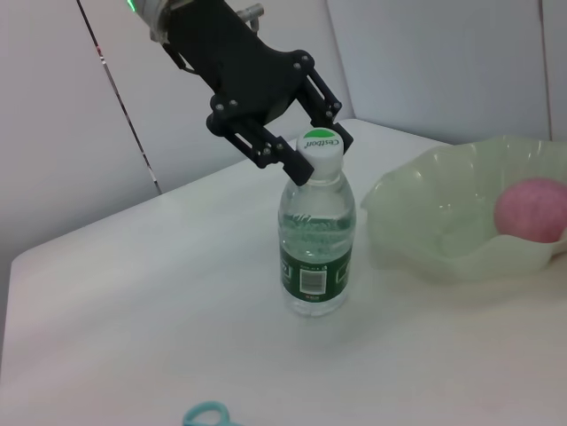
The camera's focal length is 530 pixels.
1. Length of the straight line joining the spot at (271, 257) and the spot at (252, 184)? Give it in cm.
23.3
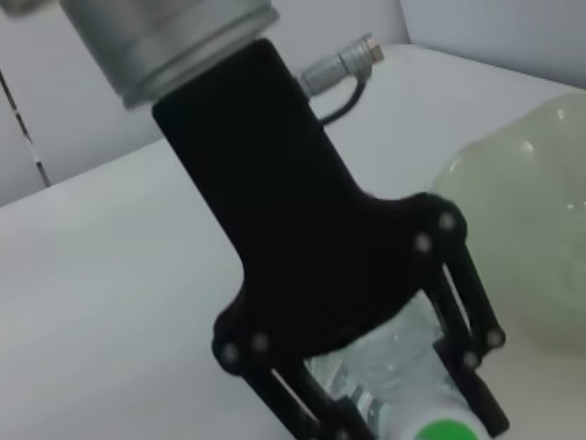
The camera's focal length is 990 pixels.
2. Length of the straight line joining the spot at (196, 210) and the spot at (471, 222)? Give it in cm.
26.7
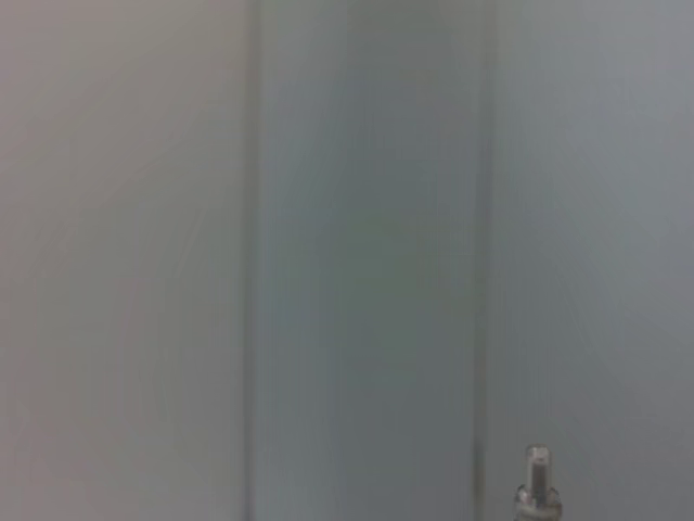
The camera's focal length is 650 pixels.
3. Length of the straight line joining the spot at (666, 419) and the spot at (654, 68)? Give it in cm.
22.8
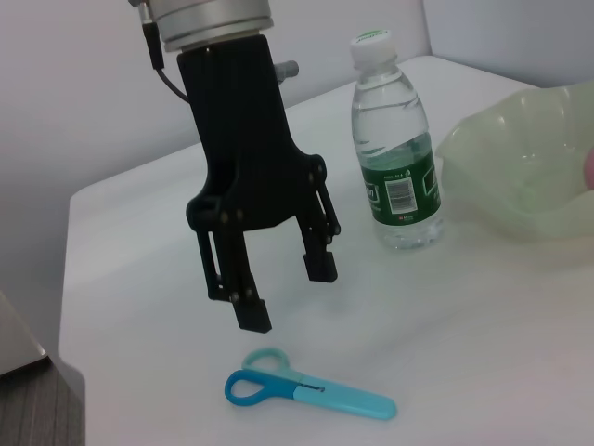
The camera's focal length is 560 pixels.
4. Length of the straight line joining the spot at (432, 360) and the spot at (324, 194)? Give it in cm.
13.2
